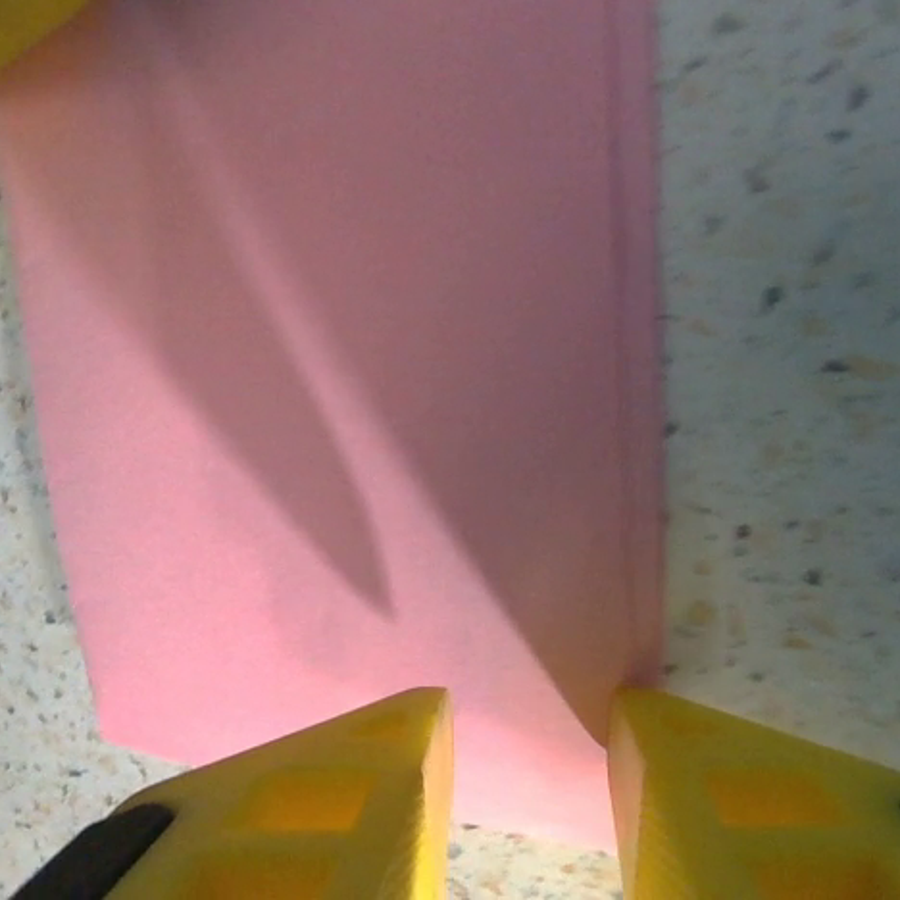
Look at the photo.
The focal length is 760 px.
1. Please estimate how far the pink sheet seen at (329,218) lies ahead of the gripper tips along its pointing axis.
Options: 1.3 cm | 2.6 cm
2.6 cm
